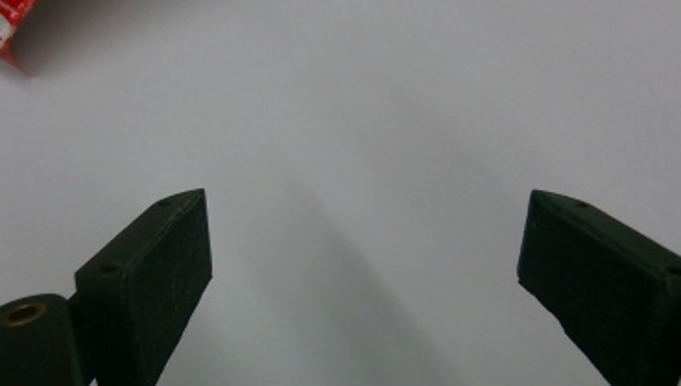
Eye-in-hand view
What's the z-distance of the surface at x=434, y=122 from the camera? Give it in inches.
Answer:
Approx. 7.8 inches.
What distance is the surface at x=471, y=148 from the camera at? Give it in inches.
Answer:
Approx. 7.7 inches.
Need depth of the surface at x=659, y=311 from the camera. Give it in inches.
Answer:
Approx. 2.6 inches.
